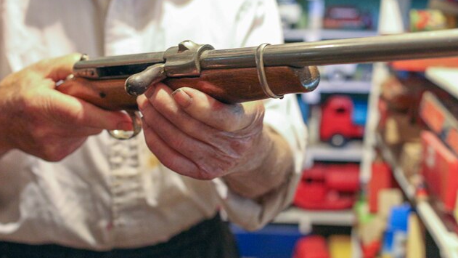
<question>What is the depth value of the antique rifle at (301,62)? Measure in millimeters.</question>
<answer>695 millimeters.</answer>
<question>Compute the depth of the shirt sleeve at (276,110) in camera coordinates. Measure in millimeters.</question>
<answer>The shirt sleeve at (276,110) sits about 1010 millimeters away.</answer>
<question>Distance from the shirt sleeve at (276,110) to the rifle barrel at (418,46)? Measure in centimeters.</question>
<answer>Estimated: 40.9 centimeters.</answer>
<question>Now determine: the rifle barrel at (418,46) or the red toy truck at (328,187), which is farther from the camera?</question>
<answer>Probably the red toy truck.</answer>
